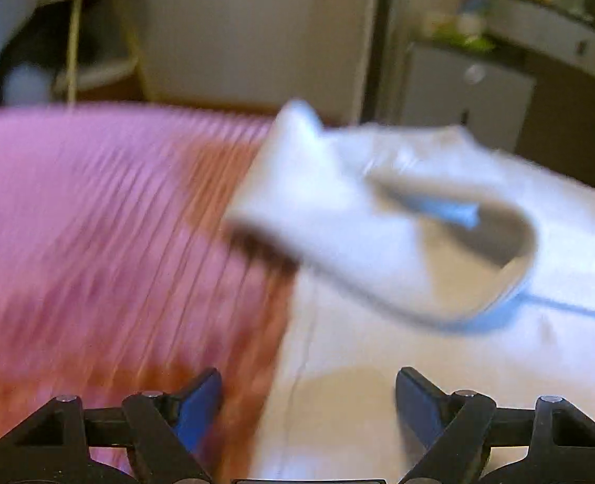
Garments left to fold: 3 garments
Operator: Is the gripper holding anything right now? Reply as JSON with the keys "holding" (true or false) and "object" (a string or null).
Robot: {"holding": false, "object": null}
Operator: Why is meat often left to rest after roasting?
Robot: Resting lets the juices settle back through the meat, so less runs out when it is cut.
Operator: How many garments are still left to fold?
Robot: There are 3 garments left to fold.
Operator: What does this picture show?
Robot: It shows a robot gripper with its fingers open in front of a folded white cloth on a pink, ribbed cover.
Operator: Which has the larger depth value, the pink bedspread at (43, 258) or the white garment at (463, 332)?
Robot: pink bedspread
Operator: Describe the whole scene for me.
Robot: A white piece of fabric, partly folded over on itself, lies on a ribbed pink and reddish cover. Two open gripper fingers with blue pads reach in from the bottom of the view. The background is blurry, with pale, cabinet-like furniture on the right.
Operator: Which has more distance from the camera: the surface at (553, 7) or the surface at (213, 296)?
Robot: surface at (553, 7)
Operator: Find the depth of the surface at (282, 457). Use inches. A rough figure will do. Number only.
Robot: 5
